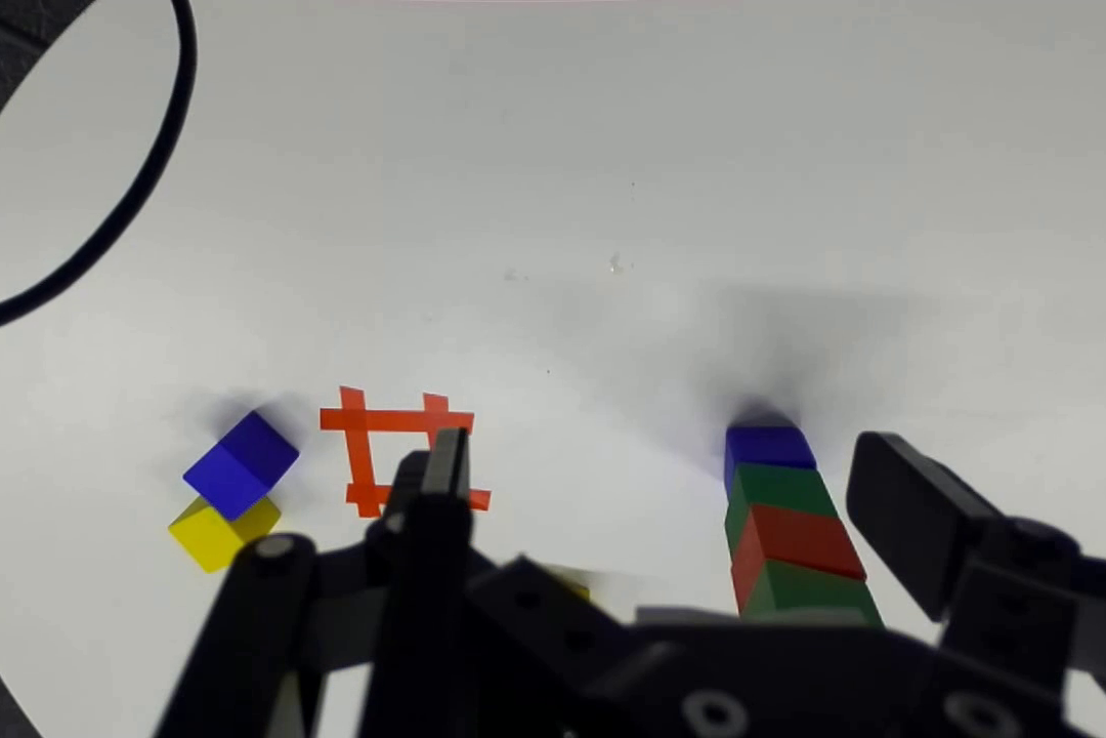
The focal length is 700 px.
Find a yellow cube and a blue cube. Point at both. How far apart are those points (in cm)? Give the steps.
Yellow cube: at (214, 536), depth ≈ 52.8 cm
Blue cube: at (237, 473), depth ≈ 49.9 cm
Offset across the image ≈ 5.9 cm
Depth offset = 52.8 - 49.9 = 2.9 cm
Straight-line distance = sqrt(offset across the image^2 + depth offset^2) = sqrt(5.9^2 + 2.9^2) = 6.6 cm
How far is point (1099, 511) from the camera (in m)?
0.473
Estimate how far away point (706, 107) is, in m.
0.406
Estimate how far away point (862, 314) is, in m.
0.441
